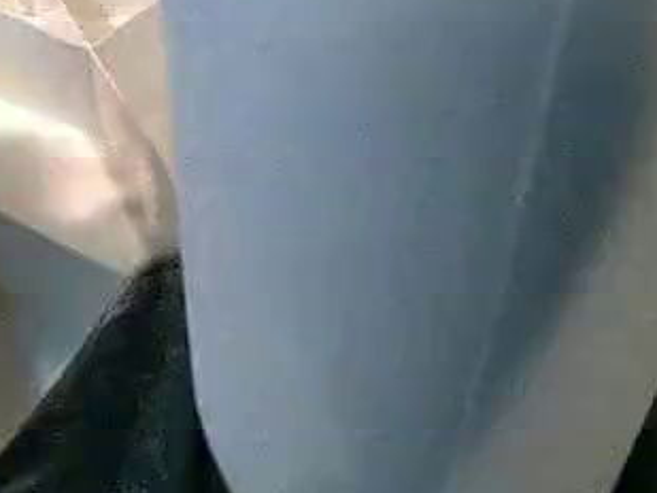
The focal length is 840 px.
Operator: Let me know the depth of the leg located at (492, 139). (in centimetres)
Robot: 4.9
Operator: distance from camera to the surface at (441, 324)? (in centimetres)
Robot: 5.6
Operator: Report the depth value at the surface at (179, 443). (in centimetres)
Robot: 7.1
